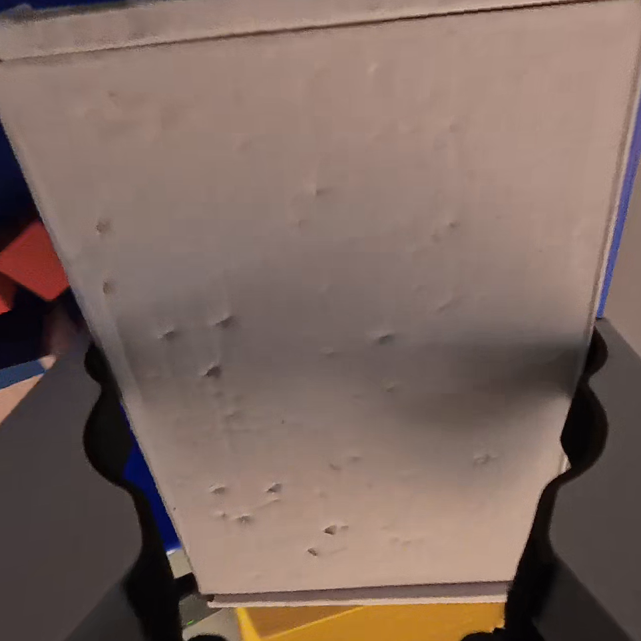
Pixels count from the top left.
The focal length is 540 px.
How far away from the viewer does the spot at pixel <468, 188> sit? Answer in a sentence. The spot at pixel <468, 188> has a depth from the camera of 9.5 cm.
Find the distance between the spot at pixel <231, 413> and the camera. Answer in a sentence. In camera coordinates, the spot at pixel <231, 413> has a depth of 12.3 cm.
Which is further off, the spot at pixel <2, 536> or the spot at pixel <113, 383>? Answer in a sentence. Comparing the spot at pixel <2, 536> with the spot at pixel <113, 383>, the object at greater depth is the spot at pixel <113, 383>.
Between the spot at pixel <28, 296> and the spot at pixel <603, 219>, which is further from where the shot was taken? Answer in a sentence. Out of the spot at pixel <603, 219> and the spot at pixel <28, 296>, the one further from the camera is the spot at pixel <28, 296>.
